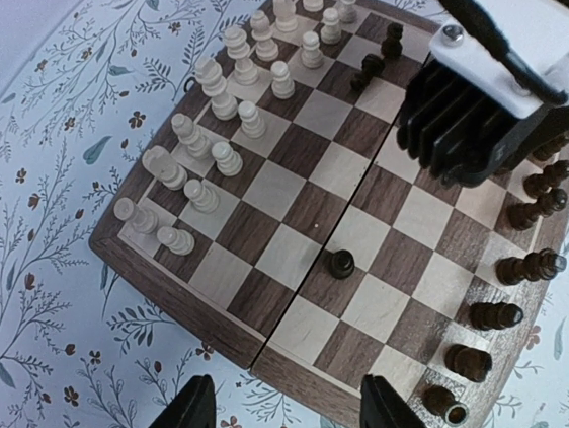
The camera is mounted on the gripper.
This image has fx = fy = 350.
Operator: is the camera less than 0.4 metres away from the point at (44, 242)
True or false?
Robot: True.
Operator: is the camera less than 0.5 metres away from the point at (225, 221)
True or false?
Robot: True.
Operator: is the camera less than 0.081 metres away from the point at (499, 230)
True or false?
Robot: False.
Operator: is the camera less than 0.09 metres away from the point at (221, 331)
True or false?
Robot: False.
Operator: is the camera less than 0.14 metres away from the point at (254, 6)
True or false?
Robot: False.
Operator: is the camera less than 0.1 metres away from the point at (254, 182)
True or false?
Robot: False.
